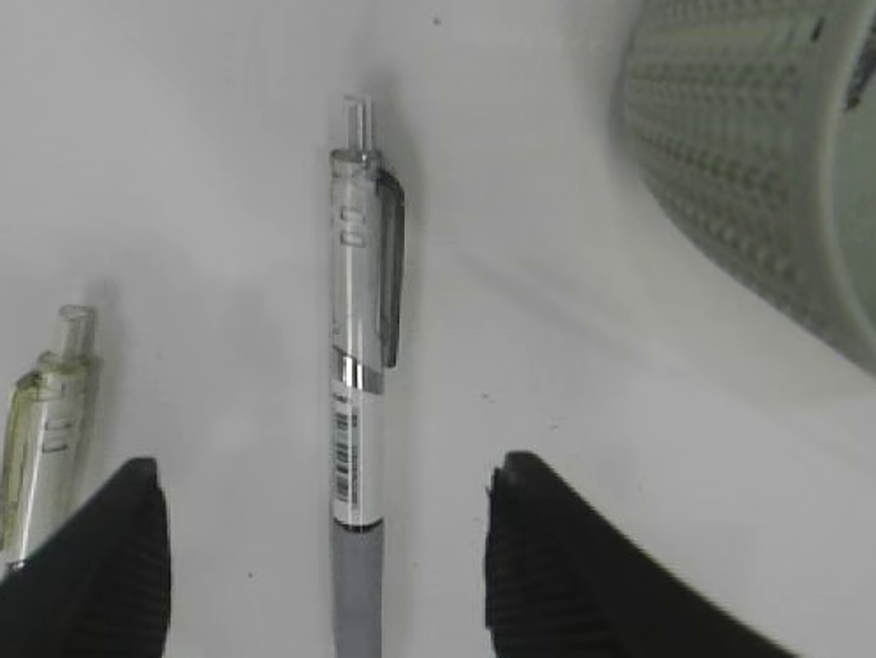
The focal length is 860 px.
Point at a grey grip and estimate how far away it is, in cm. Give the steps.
Location: (357, 599)
Endpoints: (335, 599), (380, 599)
Size in pixels = 380 - 335 = 45 px
Real size ≈ 1.1 cm
Distance from the camera = focal length · real size / size in pixels = 860 · 1.1 / 45 = 21.0 cm
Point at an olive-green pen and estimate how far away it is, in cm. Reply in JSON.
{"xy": [44, 440], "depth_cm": 18.4}
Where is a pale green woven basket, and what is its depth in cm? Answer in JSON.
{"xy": [751, 122], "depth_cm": 10.9}
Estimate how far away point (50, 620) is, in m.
0.078
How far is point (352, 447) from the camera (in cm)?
19.0
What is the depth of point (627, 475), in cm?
20.8
